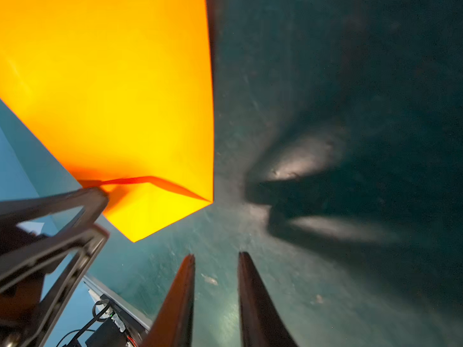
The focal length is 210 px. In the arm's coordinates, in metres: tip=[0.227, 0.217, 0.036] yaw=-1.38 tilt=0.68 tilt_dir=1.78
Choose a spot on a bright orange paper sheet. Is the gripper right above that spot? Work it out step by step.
Bright orange paper sheet: at (87, 46)
Where the gripper would land: (238, 230)
Offset right in the picture ≈ -0.053 m
Offset up in the picture ≈ 0.083 m
Picture right, in the arm's axes = (cos(yaw), sin(yaw)) = (cos(-1.38), sin(-1.38)) = (0.190, -0.982)
Picture up, in the arm's axes = (-sin(yaw), cos(yaw)) = (0.982, 0.190)
Move = offset right * picture right + offset up * picture up = -0.053 * (0.190, -0.982) + 0.083 * (0.982, 0.190) = (0.071, 0.068) m
Goal = tip + move = (0.227, 0.217) + (0.071, 0.068) = (0.298, 0.285) m
Distance to move = sqrt(0.071^2 + 0.068^2) = 0.098 m
Lined up (within 0.02 m)? 0.098 >= 0.02, so no
